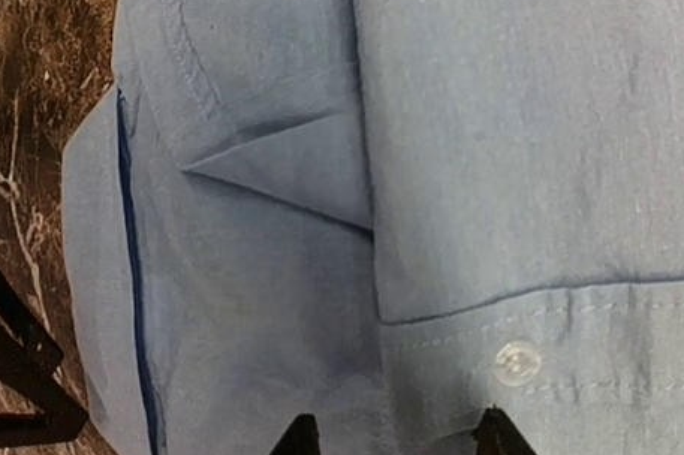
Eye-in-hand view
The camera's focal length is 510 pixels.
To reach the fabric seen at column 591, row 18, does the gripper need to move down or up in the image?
up
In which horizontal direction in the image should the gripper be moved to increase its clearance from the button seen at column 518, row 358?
left
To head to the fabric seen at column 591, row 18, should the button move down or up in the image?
up
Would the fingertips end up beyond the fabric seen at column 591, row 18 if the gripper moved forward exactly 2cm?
No
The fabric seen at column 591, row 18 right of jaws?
Yes
